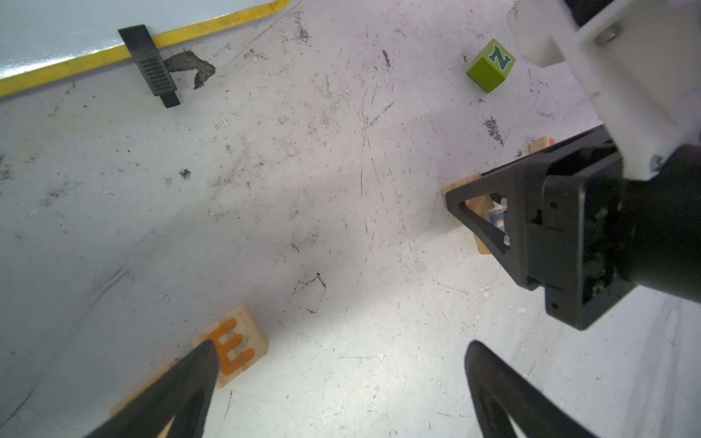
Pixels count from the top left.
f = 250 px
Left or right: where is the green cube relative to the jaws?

right

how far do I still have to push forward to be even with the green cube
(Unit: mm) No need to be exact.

191

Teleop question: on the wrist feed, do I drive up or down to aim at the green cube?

up

